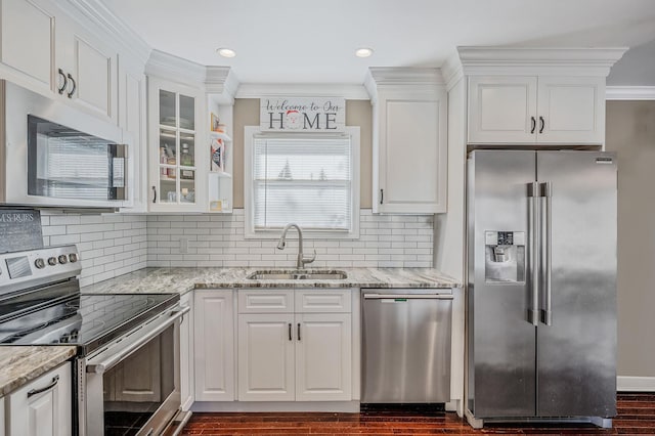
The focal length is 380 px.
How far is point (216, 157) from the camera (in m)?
2.934
